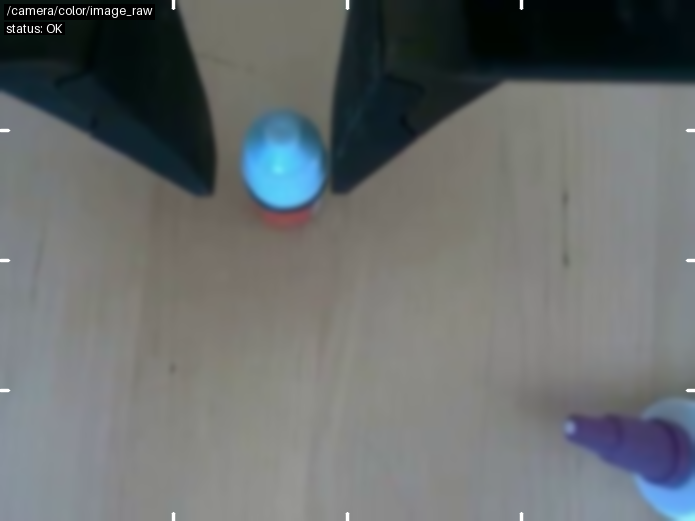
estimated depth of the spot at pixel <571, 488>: 5.0 inches
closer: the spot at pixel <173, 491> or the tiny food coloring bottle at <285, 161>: the tiny food coloring bottle at <285, 161>
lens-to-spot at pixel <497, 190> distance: 5.1 inches
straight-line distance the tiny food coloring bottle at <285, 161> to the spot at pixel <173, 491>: 3.5 inches
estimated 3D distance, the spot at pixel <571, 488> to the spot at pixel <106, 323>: 5.2 inches
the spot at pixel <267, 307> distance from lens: 4.8 inches
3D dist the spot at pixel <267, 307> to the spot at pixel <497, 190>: 2.8 inches
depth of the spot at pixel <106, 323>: 4.7 inches
